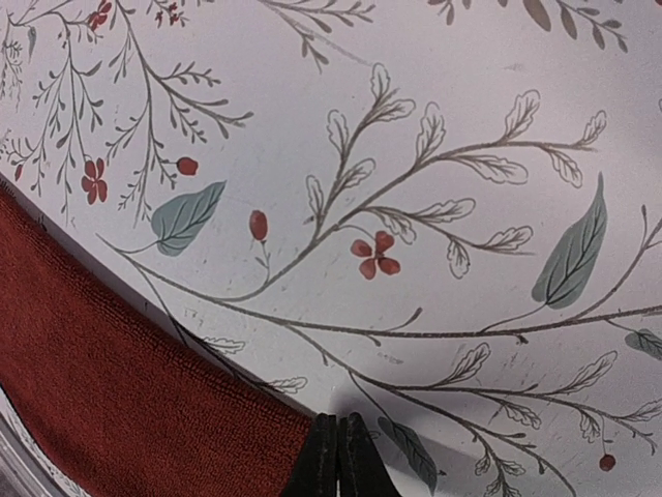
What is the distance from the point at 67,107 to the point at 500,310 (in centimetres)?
17.8

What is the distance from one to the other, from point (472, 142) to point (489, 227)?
21 mm

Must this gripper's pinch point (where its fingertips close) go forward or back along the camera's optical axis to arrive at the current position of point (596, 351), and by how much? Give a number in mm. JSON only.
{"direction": "back", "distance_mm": 21}

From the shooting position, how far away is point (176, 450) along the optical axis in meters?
0.113

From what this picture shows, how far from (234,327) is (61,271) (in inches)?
3.58

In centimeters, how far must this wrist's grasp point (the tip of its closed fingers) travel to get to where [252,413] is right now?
2.7

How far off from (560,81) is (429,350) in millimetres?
76

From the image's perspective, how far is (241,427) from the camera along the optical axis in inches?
4.00

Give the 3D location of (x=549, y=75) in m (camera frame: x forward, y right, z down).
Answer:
(0.069, 0.054, -0.042)

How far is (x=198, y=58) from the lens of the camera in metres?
0.094

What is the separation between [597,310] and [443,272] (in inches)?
1.72

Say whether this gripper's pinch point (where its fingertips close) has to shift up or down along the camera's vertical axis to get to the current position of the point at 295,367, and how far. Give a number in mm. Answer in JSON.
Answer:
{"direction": "up", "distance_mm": 18}

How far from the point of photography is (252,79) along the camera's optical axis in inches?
3.55

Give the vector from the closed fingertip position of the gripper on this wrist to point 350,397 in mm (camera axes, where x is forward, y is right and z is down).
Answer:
(0, 4, -10)

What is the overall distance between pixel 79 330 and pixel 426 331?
139mm

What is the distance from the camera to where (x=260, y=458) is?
3.97 inches

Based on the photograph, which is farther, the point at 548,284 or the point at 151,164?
the point at 151,164

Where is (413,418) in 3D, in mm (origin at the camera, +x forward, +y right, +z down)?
(89, 22, 48)

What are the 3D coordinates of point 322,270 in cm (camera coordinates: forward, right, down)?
(9.1, -0.3, 0.6)

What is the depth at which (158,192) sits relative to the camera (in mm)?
104

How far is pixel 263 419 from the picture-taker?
0.099m

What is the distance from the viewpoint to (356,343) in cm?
9.1

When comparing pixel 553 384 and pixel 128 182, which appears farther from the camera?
pixel 128 182

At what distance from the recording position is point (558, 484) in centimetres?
7.8
